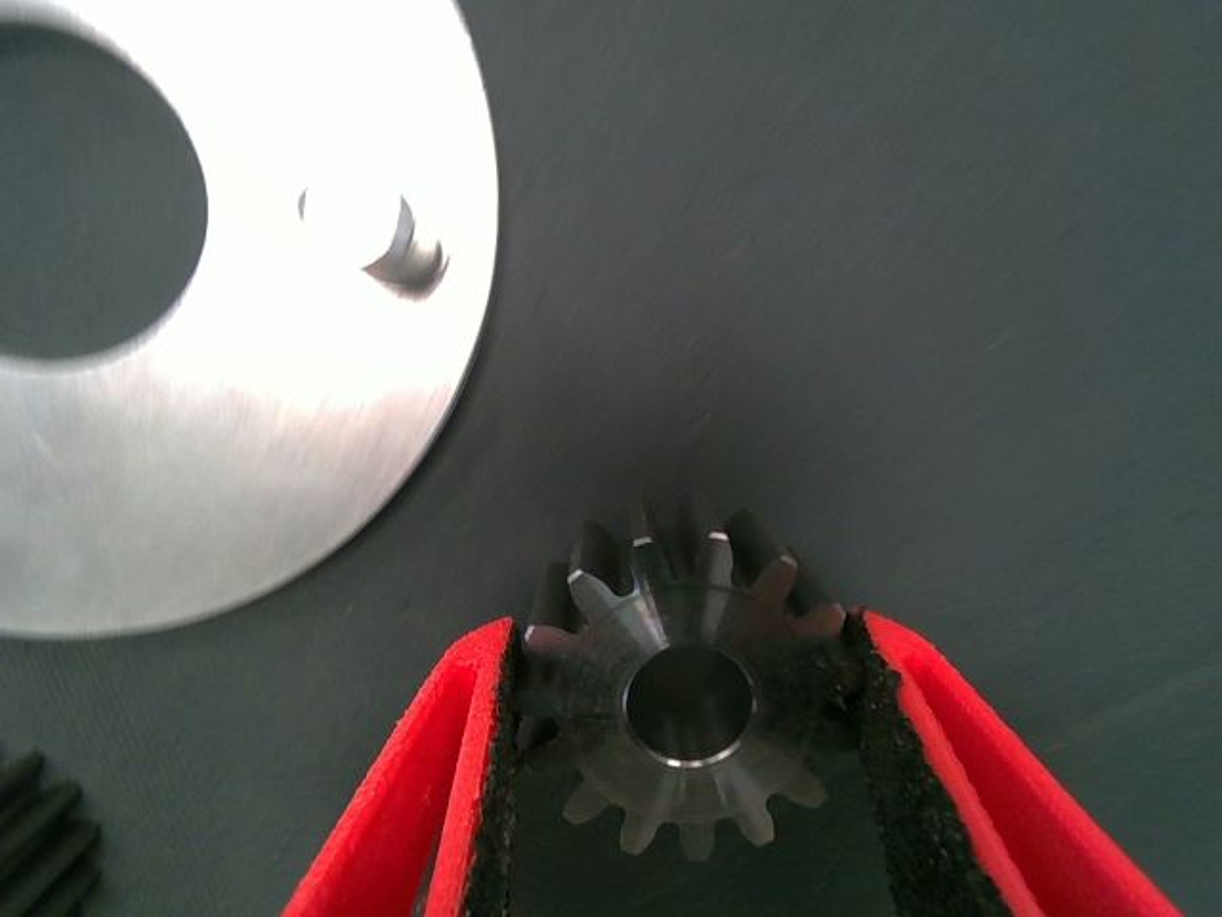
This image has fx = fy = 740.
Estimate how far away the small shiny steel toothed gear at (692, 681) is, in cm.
8.8
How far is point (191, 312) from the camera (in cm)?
11.2
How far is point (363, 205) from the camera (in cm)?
8.8
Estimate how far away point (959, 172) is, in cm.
12.6
